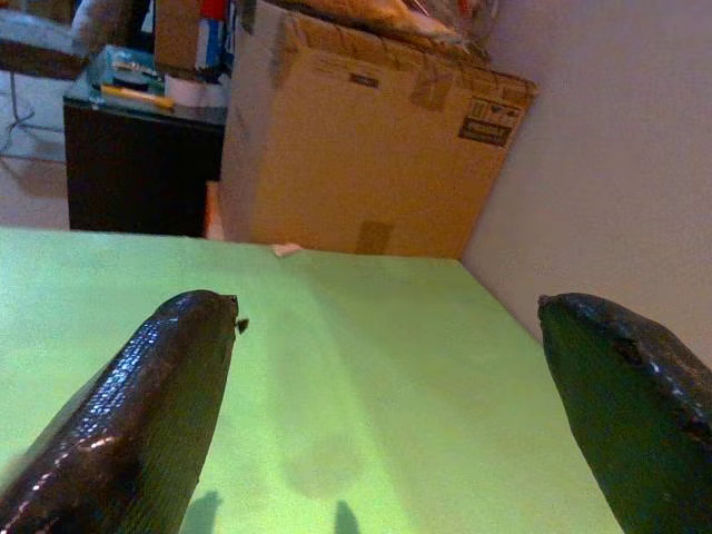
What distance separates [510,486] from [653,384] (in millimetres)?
313

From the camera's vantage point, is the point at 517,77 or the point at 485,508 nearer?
the point at 485,508

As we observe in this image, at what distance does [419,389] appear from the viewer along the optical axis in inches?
15.71

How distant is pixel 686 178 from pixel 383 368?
327 millimetres

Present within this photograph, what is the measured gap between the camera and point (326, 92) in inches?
18.74

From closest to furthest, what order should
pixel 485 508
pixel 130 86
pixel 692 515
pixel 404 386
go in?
pixel 692 515
pixel 485 508
pixel 404 386
pixel 130 86

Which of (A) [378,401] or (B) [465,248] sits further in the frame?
(B) [465,248]

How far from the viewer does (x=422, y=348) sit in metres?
0.453

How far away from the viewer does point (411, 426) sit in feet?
1.174

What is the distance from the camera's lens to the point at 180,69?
3.487ft

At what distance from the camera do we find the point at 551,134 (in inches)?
21.48

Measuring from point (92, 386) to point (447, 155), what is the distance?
54.6cm

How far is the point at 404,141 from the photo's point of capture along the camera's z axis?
53.4cm

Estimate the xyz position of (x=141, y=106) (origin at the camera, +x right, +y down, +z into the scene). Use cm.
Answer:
(-39.0, -28.4, 81.8)

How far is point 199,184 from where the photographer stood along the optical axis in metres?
0.871

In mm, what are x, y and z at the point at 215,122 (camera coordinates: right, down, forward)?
(-266, -263, 852)

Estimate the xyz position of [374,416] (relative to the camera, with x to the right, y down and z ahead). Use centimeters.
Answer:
(1.5, 12.2, 35.6)

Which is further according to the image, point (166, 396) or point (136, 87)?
point (136, 87)

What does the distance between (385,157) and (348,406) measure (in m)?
0.301

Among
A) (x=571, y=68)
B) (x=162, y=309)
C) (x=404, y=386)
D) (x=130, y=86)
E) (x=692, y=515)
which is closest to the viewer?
(x=692, y=515)

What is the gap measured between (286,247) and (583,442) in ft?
1.571

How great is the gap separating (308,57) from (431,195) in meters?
0.232

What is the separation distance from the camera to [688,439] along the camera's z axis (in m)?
0.060
